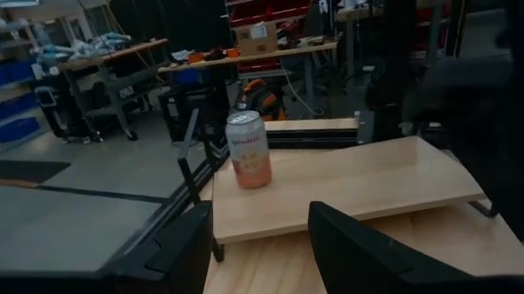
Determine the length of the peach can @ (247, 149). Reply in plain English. The longest side of the peach can @ (247, 149) is approximately 5.3 inches.
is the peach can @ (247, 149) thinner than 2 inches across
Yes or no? no
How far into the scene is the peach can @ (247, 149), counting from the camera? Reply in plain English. Looking through the camera, the peach can @ (247, 149) is about 18.6 inches away.
